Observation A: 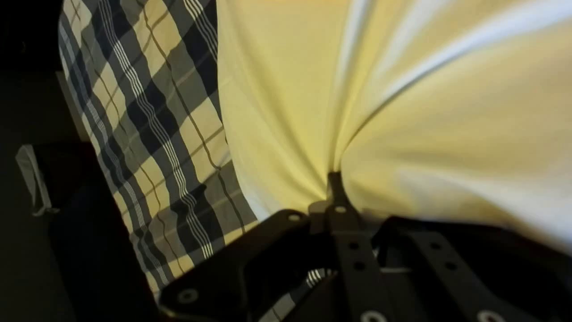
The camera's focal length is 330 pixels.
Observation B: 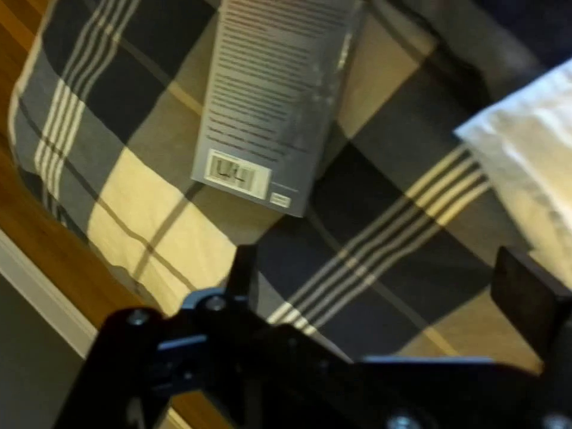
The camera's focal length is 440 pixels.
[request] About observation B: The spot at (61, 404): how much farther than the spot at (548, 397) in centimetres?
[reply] About 143.3 cm further away.
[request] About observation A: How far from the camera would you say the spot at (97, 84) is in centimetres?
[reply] I'd say 104.3 cm.
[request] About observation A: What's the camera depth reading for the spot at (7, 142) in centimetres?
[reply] 208.8 cm, roughly.
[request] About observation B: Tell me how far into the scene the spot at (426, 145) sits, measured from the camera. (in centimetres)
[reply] It's 32.8 cm away.
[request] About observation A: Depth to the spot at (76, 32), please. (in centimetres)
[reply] Somewhere near 106.9 cm.
